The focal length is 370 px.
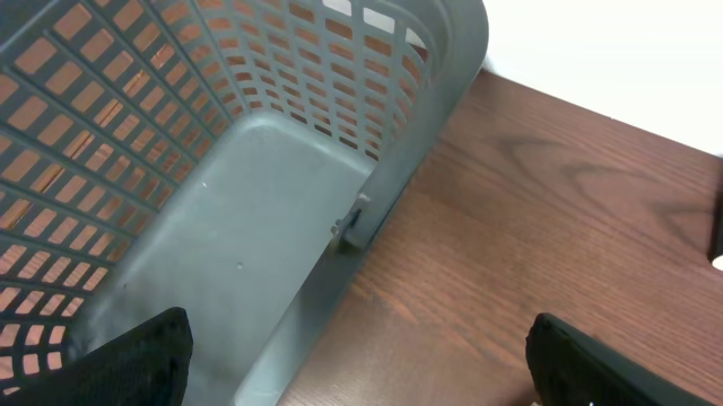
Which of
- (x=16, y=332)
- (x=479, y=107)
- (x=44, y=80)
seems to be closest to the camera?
(x=44, y=80)

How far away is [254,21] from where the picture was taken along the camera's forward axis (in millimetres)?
331

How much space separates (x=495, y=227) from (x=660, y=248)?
189 mm

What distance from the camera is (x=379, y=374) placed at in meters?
0.392

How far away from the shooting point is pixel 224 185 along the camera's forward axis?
452 mm

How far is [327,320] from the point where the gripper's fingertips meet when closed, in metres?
0.063

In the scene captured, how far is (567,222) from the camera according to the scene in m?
0.438

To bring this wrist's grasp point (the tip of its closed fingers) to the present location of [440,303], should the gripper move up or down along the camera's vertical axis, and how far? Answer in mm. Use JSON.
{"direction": "down", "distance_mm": 80}

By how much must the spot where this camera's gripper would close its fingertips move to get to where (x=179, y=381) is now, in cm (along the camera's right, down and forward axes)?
(-4.5, 1.0, -0.6)

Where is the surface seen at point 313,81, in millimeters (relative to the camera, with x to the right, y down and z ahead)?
(-51, -120, 361)

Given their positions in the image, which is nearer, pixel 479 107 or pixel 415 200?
pixel 415 200

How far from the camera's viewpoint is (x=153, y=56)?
330mm

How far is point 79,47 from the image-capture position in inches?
10.89

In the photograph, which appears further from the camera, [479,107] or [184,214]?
[479,107]

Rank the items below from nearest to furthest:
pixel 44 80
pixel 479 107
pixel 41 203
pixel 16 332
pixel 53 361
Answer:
1. pixel 44 80
2. pixel 41 203
3. pixel 16 332
4. pixel 53 361
5. pixel 479 107

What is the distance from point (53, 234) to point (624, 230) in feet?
1.957

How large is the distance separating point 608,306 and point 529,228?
0.384 feet

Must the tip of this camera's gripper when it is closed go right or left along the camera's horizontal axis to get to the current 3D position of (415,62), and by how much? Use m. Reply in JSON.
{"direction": "right", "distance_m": 0.036}

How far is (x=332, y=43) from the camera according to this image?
0.981 ft

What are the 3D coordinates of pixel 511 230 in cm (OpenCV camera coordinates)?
(17.5, 3.2, 43.8)

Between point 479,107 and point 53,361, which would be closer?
point 53,361

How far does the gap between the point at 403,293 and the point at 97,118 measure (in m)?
0.343

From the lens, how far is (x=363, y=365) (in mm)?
396

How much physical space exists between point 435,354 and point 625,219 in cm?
27.9

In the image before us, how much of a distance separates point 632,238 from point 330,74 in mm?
391

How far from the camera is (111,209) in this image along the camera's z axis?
14.42 inches

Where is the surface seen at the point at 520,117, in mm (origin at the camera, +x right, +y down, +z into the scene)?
(208, -115, 490)
